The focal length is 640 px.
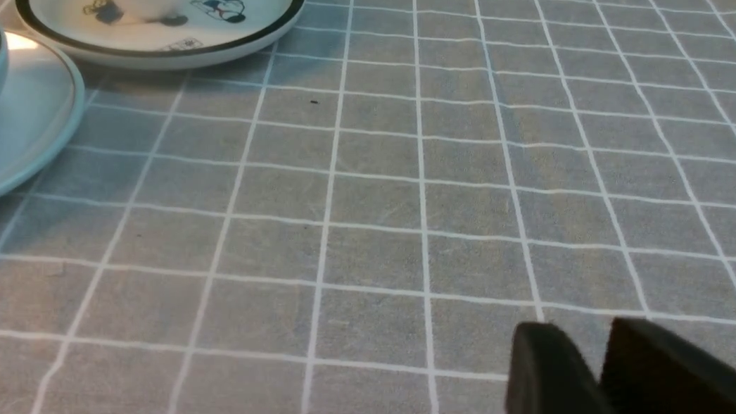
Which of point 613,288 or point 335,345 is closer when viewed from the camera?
point 335,345

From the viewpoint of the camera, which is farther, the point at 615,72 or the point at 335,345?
the point at 615,72

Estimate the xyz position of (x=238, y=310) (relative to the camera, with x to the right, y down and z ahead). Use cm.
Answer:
(-5.6, 4.5, 27.4)

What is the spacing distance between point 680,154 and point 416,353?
0.22 m

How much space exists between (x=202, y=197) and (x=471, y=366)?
0.16 metres

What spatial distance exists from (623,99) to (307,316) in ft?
0.88

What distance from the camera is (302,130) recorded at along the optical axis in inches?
14.59

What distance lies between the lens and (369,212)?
1.067ft

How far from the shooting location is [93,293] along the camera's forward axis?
0.898 feet

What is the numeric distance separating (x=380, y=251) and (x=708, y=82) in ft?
0.95

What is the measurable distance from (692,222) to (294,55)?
261mm

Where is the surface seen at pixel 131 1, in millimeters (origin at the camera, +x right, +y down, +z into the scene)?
(-158, -137, 423)

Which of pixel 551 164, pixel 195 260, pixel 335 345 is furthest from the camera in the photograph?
pixel 551 164

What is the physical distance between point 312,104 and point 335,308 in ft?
0.51

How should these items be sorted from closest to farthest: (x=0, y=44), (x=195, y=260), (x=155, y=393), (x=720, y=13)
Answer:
(x=155, y=393)
(x=195, y=260)
(x=0, y=44)
(x=720, y=13)

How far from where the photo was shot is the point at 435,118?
39.1 cm

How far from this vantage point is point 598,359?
27.2cm

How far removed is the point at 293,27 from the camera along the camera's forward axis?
457 millimetres

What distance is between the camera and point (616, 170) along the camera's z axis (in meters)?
0.37

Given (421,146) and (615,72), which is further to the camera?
(615,72)

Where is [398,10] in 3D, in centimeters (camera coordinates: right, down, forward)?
(2.3, -15.1, 48.8)

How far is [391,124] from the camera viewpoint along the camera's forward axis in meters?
0.38

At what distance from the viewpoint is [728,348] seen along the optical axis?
0.28m
